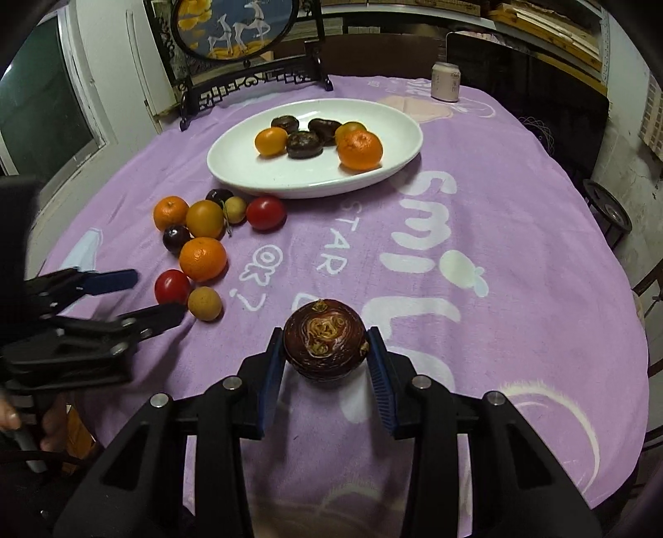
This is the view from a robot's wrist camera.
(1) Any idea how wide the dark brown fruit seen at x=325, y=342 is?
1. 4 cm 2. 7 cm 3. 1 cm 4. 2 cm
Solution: 1
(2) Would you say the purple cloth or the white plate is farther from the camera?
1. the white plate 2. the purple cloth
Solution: 1
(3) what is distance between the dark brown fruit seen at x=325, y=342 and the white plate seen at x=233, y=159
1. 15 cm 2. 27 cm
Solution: 2
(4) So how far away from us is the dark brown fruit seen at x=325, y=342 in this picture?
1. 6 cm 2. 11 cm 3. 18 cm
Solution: 2
